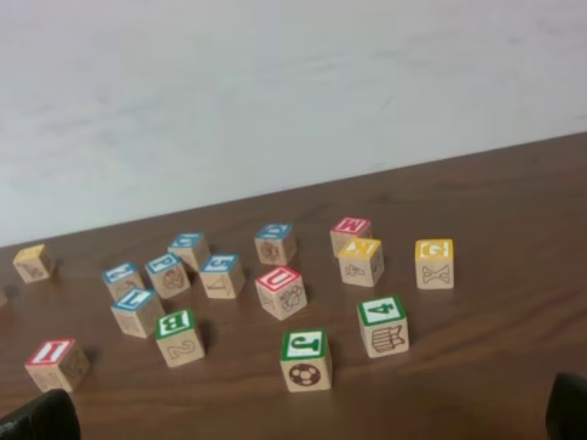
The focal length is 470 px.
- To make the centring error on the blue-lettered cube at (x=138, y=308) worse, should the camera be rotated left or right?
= right
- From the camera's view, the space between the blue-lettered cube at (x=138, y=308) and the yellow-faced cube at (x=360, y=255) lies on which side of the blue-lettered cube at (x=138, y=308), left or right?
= right
